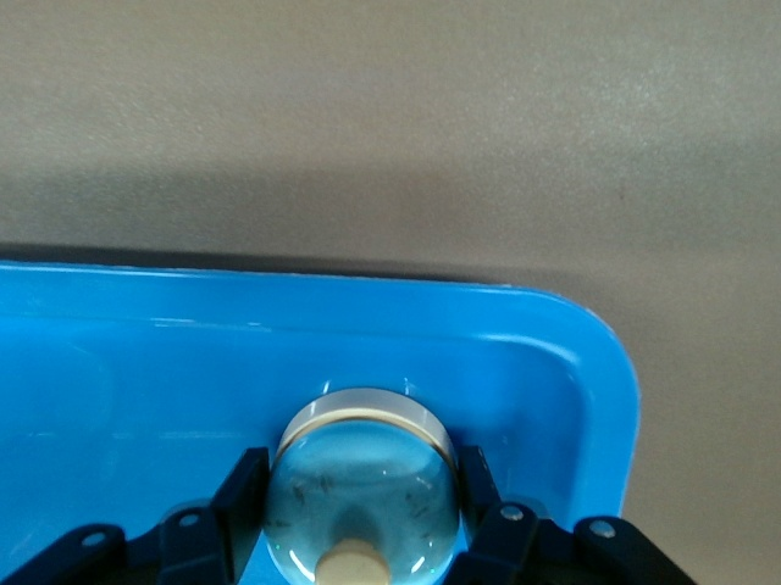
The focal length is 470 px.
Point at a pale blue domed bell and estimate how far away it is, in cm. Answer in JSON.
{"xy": [364, 505], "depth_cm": 12.0}
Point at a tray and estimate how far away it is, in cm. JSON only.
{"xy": [586, 335], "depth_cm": 11.7}
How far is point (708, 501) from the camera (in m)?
0.165
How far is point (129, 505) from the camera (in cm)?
16.8
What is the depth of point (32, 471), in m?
0.165
